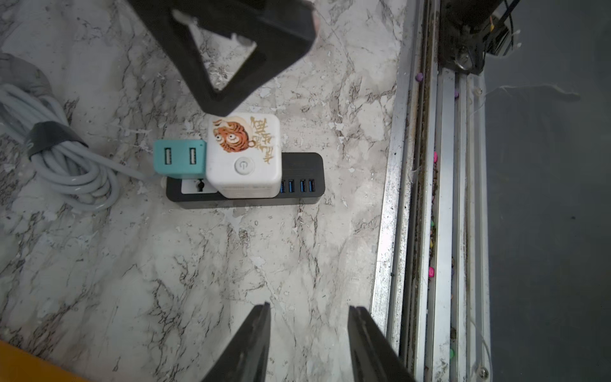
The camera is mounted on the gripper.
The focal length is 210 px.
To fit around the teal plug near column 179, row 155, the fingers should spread 3.8cm.
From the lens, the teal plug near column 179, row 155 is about 16.5cm away.
